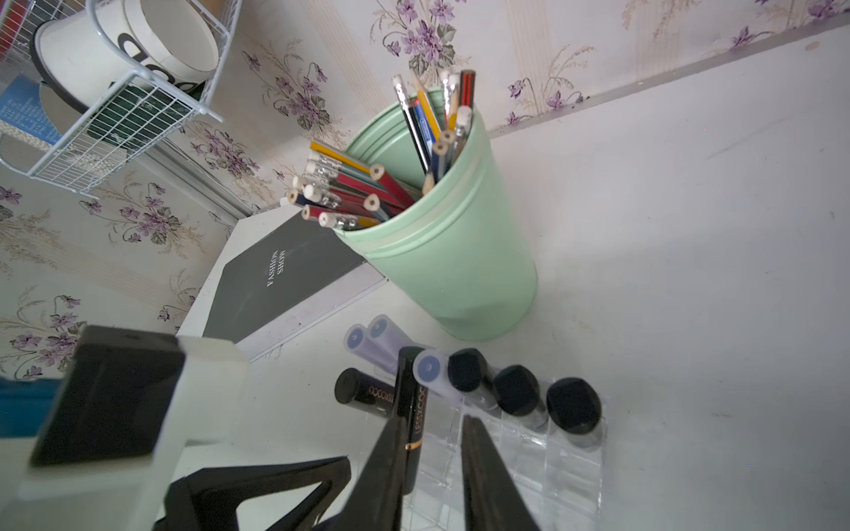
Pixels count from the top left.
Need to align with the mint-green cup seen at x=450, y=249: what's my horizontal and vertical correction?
Right 1.1 cm and up 2.2 cm.
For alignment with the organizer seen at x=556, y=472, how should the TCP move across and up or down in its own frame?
Right 8.0 cm and down 10.6 cm.
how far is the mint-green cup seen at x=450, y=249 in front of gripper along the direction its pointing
8.6 cm.
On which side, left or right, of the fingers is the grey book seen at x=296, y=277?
Left.
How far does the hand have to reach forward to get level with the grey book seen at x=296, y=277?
24.9 cm.
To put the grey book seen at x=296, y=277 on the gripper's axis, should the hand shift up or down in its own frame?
Down.
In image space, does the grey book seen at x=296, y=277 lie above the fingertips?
Yes.
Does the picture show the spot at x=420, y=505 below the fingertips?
Yes.
